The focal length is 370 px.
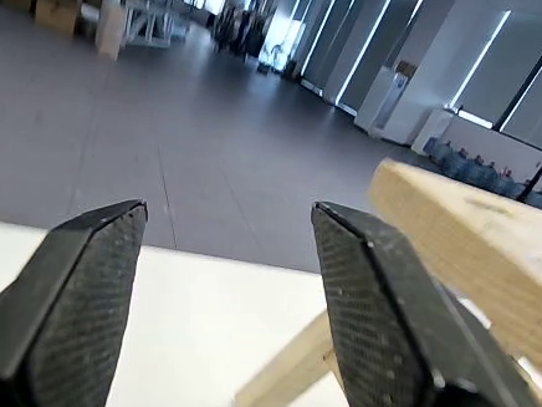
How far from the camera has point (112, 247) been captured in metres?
0.077

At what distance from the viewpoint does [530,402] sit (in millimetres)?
54

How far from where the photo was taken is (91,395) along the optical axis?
0.066 m

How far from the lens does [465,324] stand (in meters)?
0.060

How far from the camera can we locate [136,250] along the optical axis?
9.4cm

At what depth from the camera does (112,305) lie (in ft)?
0.253

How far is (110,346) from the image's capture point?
0.075 metres

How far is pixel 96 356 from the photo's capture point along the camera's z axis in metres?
0.068
